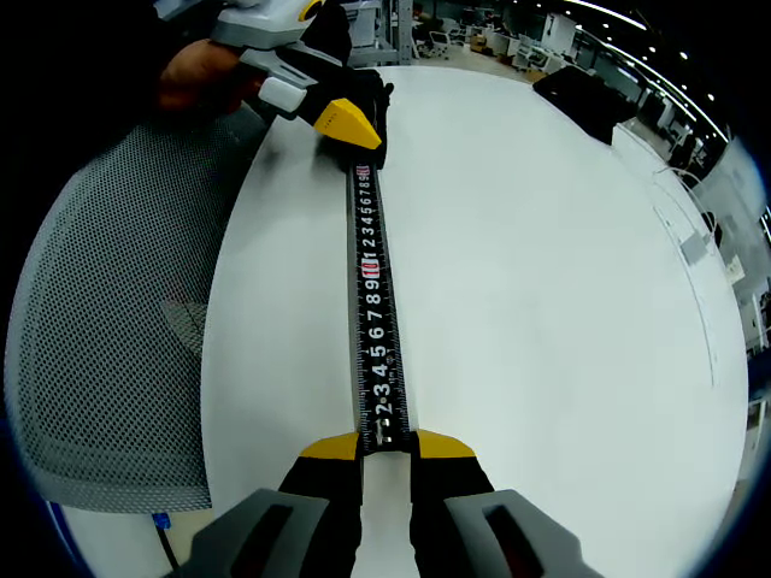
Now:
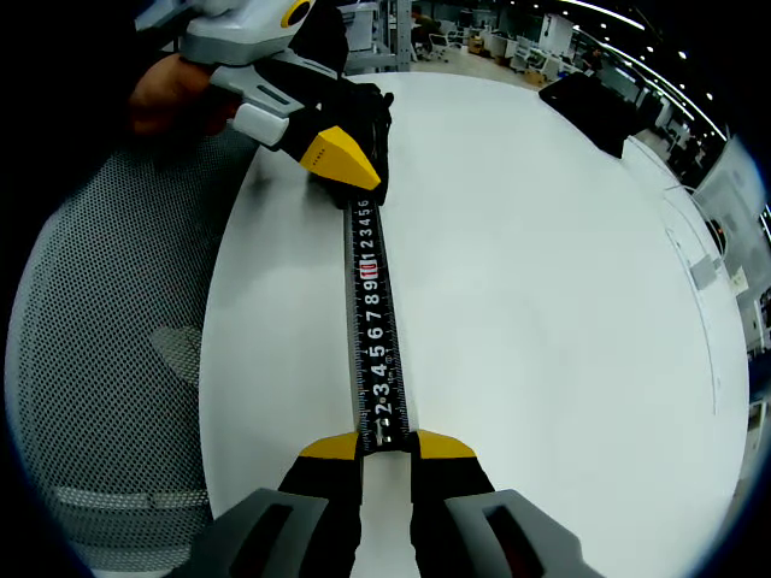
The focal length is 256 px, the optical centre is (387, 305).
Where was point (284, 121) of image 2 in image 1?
[303, 91]
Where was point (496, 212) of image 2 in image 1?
[484, 180]
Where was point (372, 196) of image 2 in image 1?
[373, 159]
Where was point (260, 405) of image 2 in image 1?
[260, 338]
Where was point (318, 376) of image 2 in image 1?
[317, 308]
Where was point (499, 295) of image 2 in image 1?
[485, 244]
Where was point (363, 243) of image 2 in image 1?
[363, 199]
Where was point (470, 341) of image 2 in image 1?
[459, 280]
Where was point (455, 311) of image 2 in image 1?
[445, 254]
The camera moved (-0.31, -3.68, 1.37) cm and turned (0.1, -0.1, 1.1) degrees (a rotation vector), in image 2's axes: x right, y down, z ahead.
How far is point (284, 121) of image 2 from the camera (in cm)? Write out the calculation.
In image 1: (303, 91)
Lens distortion: too large to triangulate
Estimated depth ~ 10.6 cm
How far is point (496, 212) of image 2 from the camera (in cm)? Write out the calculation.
In image 1: (484, 180)
Lens distortion: too large to triangulate
Estimated depth ~ 17.4 cm
